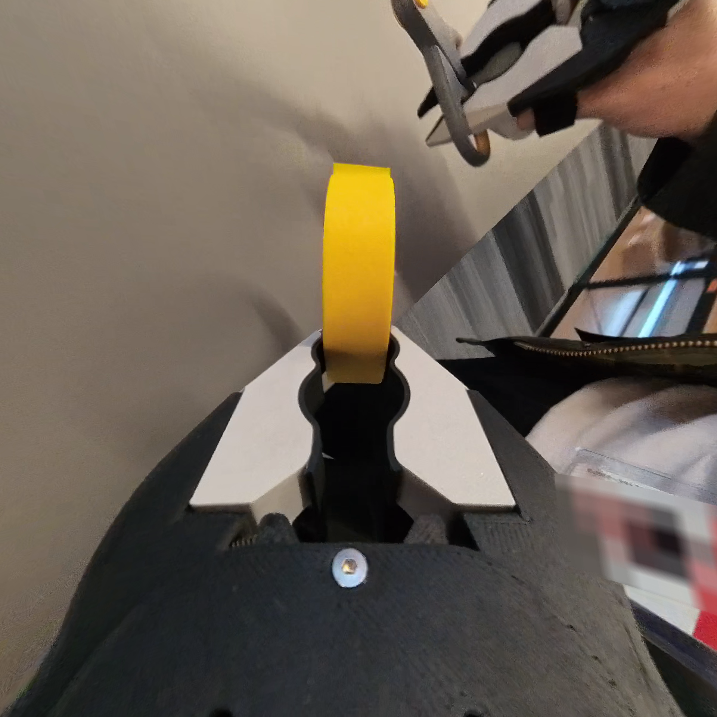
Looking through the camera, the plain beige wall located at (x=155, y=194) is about 6.9 in away.
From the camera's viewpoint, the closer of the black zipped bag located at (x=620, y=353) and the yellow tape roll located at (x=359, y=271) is the yellow tape roll.
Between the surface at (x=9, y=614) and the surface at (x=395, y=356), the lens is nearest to the surface at (x=395, y=356).
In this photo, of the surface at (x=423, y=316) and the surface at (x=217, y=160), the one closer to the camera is the surface at (x=217, y=160).
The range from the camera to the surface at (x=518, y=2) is 7.4 in.
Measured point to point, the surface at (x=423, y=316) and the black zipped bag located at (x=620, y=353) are 41.9 in apart.
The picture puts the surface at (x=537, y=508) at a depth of 2.4 in.
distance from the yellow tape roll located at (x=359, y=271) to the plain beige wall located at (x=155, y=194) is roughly 6.0 in
